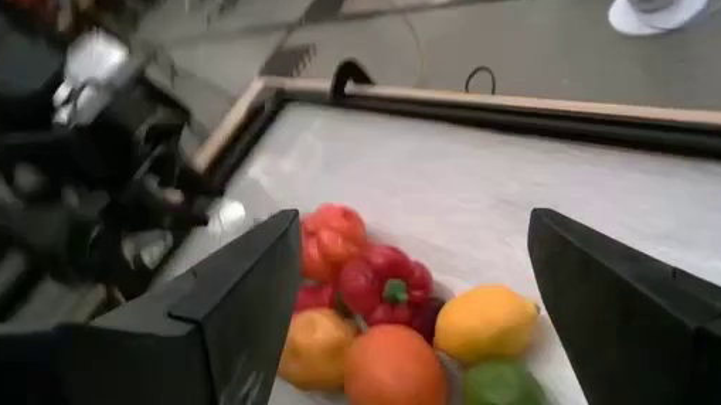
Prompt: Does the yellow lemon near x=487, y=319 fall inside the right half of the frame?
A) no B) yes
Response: B) yes

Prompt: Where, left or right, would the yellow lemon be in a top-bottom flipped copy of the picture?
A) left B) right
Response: B) right

